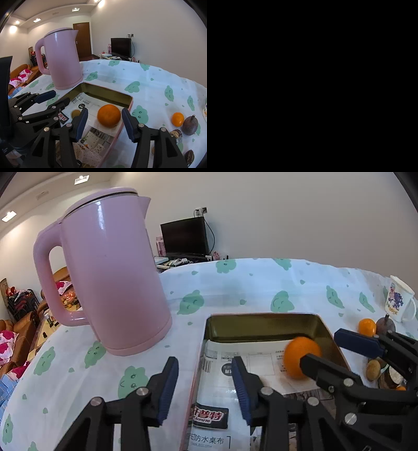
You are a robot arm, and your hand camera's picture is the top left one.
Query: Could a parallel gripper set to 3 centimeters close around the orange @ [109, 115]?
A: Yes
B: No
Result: B
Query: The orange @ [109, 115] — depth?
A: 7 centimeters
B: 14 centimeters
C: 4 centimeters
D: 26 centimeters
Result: B
